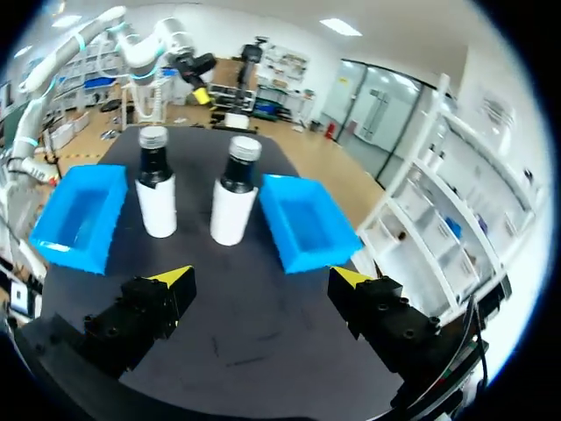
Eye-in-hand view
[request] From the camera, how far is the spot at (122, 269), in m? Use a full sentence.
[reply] Along the camera's viewing axis, the spot at (122, 269) is 0.22 m out.
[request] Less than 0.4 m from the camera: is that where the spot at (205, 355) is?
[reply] yes
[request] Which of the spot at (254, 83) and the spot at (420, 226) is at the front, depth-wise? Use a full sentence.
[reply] Between the spot at (254, 83) and the spot at (420, 226), the one closer to the camera is the spot at (420, 226).
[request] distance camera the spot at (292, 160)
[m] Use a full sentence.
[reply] The camera sees the spot at (292, 160) at a depth of 2.62 m.
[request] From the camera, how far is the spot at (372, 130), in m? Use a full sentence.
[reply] Looking through the camera, the spot at (372, 130) is about 3.26 m away.
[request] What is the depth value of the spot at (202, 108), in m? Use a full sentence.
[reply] In this image, the depth of the spot at (202, 108) is roughly 3.27 m.
